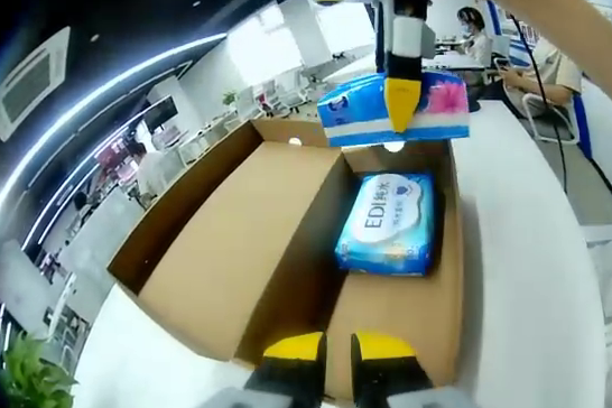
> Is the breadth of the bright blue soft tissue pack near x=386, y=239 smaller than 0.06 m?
No
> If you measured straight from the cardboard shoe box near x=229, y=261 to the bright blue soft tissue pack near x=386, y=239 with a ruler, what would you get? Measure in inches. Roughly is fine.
6 in
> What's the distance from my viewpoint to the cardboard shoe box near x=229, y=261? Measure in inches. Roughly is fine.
8 in
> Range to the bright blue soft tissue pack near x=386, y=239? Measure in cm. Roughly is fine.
23 cm
